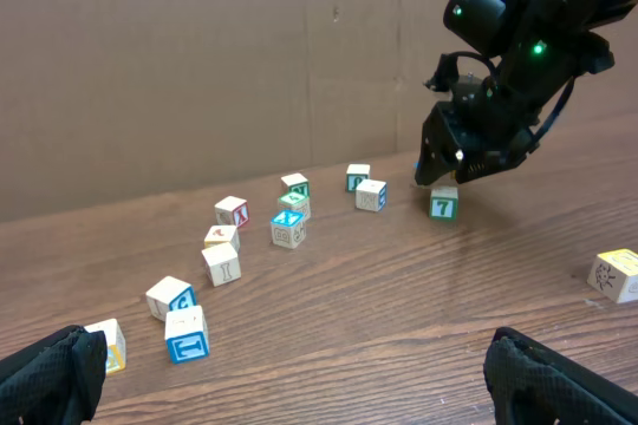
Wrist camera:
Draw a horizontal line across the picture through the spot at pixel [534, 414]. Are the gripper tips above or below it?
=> Above
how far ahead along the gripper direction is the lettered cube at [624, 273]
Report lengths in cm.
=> 18.4 cm
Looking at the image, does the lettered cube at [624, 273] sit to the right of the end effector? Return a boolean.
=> True
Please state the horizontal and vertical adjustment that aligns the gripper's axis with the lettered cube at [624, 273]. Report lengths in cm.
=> 27.8 cm right and 10.6 cm down
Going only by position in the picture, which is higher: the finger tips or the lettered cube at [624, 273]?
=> The lettered cube at [624, 273]
